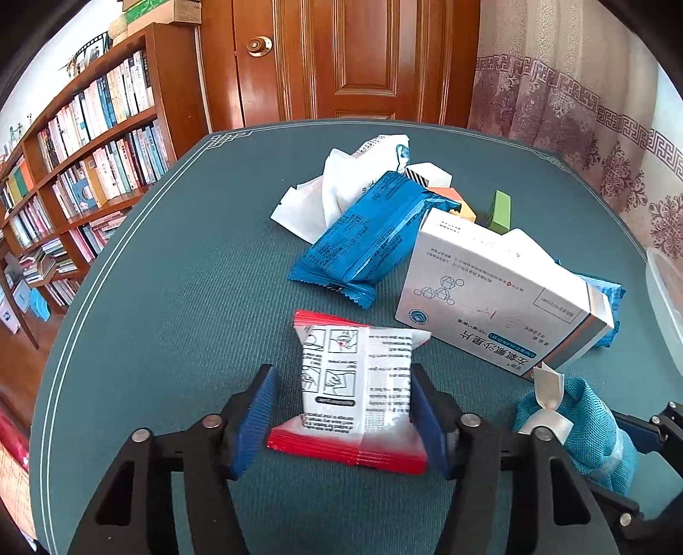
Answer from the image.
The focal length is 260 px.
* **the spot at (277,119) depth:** 66.0 cm.
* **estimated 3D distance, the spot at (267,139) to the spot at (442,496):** 44.9 cm.
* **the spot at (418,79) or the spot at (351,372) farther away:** The spot at (418,79).
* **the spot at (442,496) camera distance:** 8.8 cm.
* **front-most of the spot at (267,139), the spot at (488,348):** The spot at (488,348).
